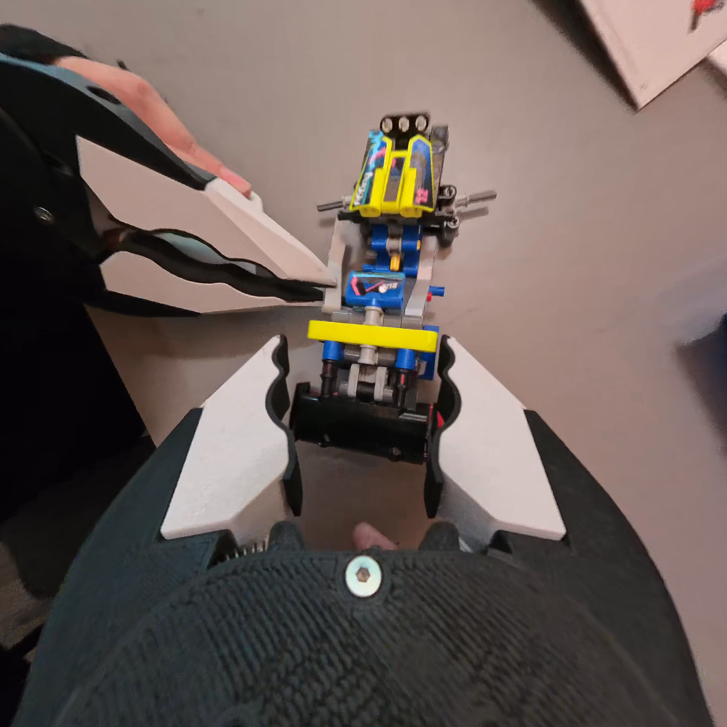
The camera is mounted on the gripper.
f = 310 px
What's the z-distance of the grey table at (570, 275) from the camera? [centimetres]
17.8 centimeters
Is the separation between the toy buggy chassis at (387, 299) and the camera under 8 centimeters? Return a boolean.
False
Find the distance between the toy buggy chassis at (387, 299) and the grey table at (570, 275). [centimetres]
12.1 centimeters
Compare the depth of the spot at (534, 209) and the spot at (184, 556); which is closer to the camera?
The spot at (184, 556)
